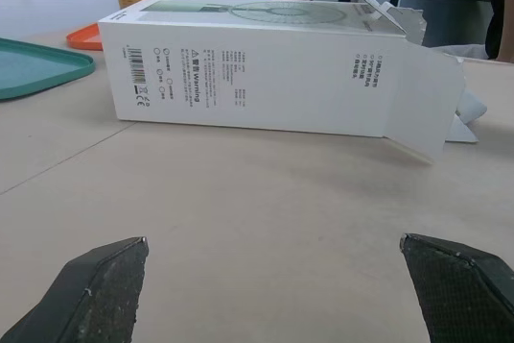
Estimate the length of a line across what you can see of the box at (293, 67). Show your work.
Real size ≈ 27.8 cm
Edge pixels: (102, 41), (462, 90)
Size in pixels = sqrt((462 - 102)^2 + (90 - 41)^2) = 363 px
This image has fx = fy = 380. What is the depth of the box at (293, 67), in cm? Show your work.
Distance = focal length * real size / size in pixels = 380 * 27.8 / 363 = 29.1 cm
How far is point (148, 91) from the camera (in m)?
0.322
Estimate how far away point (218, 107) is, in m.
0.327
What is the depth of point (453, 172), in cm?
28.9
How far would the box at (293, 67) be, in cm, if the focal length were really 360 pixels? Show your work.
Distance = focal length * real size / size in pixels = 360 * 27.8 / 363 = 27.6 cm
